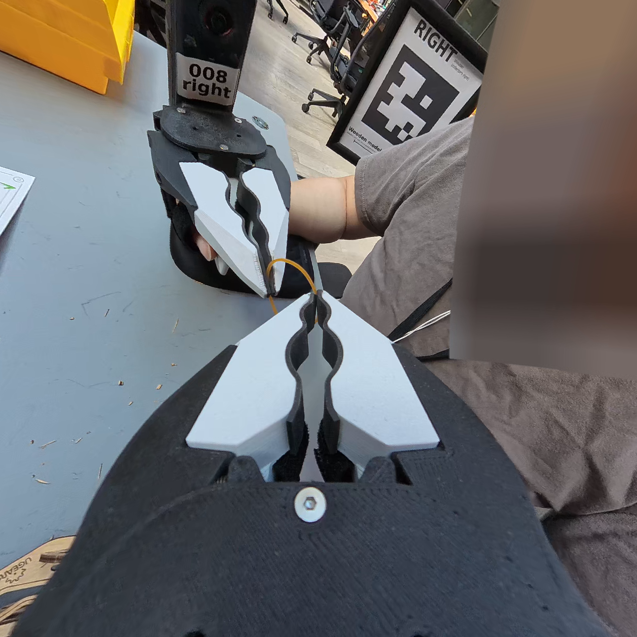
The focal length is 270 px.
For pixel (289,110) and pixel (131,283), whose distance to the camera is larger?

Pixel (289,110)

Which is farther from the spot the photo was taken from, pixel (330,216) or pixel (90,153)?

Pixel (330,216)

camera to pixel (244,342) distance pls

97 millimetres

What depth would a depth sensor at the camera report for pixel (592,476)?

212 millimetres

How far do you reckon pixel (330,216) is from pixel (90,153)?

295 millimetres

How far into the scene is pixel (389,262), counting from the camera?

338 millimetres

